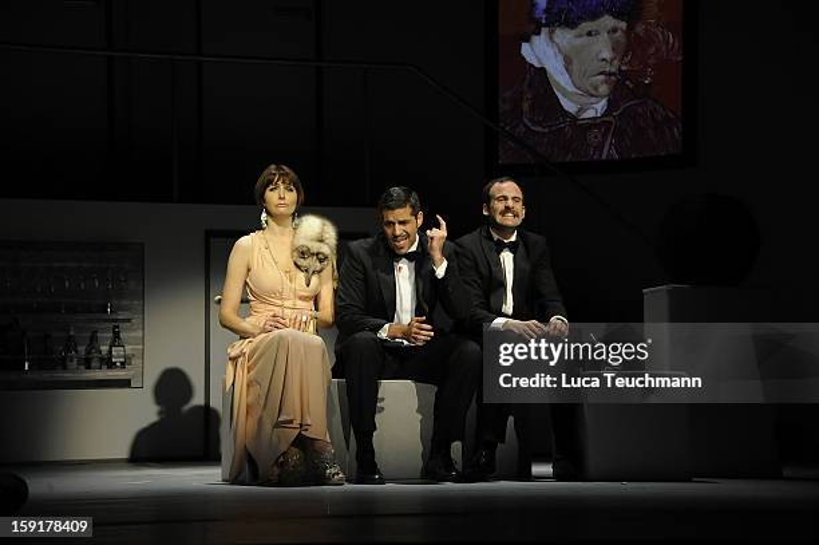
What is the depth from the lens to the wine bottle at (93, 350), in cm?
1461.7
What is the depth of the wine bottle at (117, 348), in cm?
1460.9
